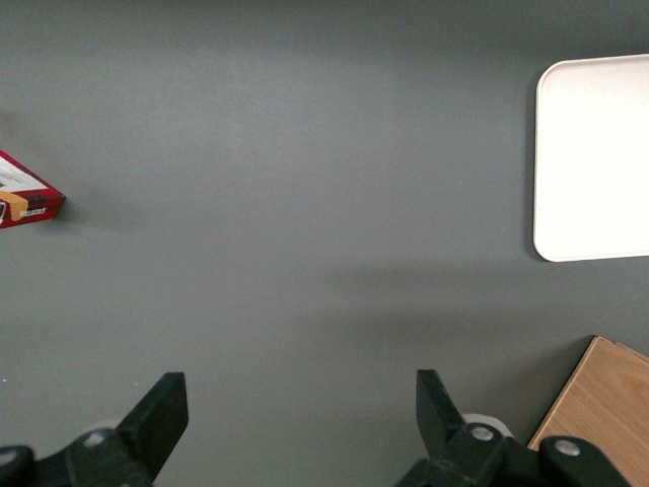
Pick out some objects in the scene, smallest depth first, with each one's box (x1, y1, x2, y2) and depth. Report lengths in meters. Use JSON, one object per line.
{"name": "red cardboard box", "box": [0, 151, 65, 229], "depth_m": 0.487}
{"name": "white rectangular tray", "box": [534, 55, 649, 262], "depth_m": 0.535}

